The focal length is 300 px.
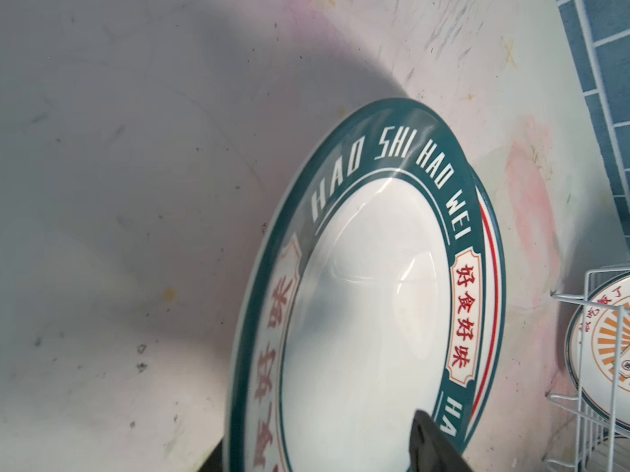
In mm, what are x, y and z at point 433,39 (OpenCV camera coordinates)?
(78, -120, 199)

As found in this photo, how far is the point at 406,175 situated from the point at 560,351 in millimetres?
369

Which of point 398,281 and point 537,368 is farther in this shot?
point 537,368

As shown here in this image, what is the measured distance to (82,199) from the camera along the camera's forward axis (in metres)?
0.103

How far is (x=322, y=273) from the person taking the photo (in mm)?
136

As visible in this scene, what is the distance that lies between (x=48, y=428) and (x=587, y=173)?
0.542 metres

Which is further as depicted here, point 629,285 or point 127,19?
point 629,285

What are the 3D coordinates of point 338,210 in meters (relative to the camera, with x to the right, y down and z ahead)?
(0.011, -0.010, 0.131)

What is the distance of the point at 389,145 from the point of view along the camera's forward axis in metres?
0.134

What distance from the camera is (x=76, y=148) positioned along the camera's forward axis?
4.03 inches

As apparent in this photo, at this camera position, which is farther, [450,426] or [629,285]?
[629,285]

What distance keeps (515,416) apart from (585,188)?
0.288 m

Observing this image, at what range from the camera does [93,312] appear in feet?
0.343

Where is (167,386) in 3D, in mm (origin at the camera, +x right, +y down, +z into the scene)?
(-57, 55, 116)

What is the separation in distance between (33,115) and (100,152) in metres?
0.018

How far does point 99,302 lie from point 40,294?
0.050 feet

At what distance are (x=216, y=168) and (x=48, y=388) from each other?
0.292 feet

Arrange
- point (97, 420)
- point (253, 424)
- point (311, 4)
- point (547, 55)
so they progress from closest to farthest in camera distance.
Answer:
point (253, 424) → point (97, 420) → point (311, 4) → point (547, 55)

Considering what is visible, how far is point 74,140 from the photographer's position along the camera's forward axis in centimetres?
10.2

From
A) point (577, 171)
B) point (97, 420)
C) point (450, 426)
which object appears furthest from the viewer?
point (577, 171)

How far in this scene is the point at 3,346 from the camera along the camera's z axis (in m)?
0.093

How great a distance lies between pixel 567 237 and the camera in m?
0.349

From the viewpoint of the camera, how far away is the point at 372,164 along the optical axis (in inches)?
5.22
